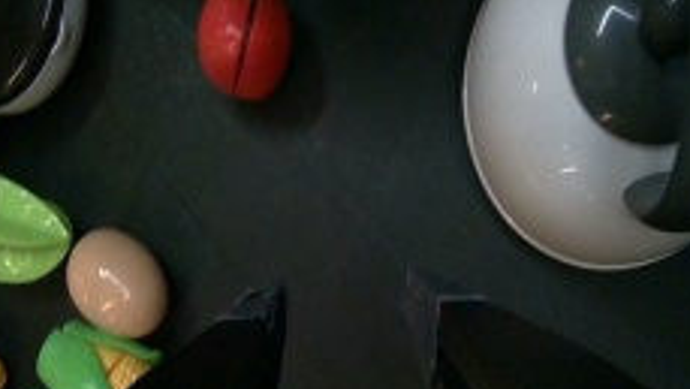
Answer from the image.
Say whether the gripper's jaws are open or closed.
Open

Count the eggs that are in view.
One egg

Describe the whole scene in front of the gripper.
Several toy-like food items lie on a dark surface, including a brown egg, a corn cob with green husks, a red item with a dark line down it and part of something light green. A large white rounded object with dark grey parts is on the right, and part of a shiny black and white object shows in the top left corner. The dark jaws of a gripper reach in from the bottom edge.

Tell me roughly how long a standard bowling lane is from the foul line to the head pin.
About 18 metres (60 feet)

Give me the width of the egg at column 116, row 284, please. Give it in centimeters.
5.2

